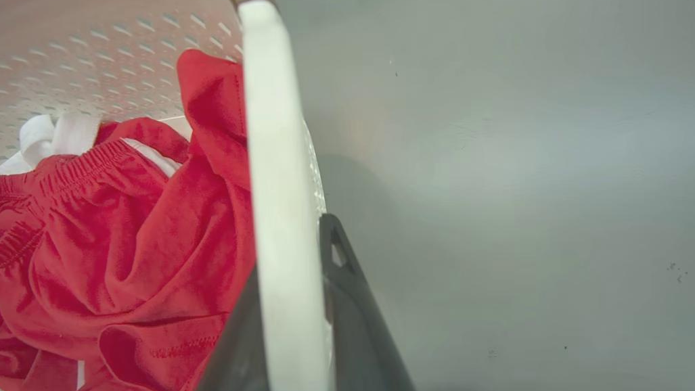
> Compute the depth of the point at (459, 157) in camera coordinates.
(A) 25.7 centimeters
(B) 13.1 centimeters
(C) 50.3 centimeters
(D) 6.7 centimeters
(A)
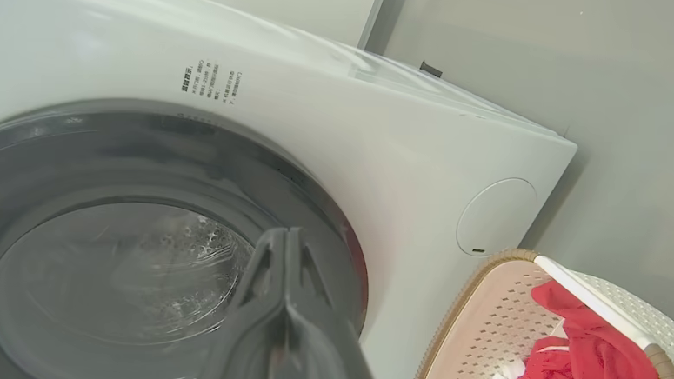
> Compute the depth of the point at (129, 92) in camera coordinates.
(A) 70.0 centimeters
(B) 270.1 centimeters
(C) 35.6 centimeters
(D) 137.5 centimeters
(C)
